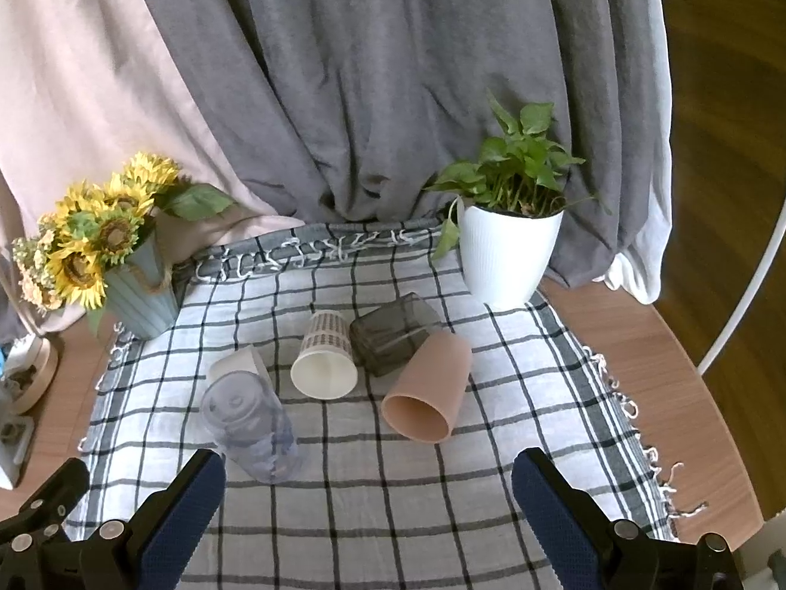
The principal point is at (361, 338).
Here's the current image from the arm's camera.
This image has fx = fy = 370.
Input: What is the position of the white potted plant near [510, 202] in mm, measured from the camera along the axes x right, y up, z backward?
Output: (177, 181, -409)
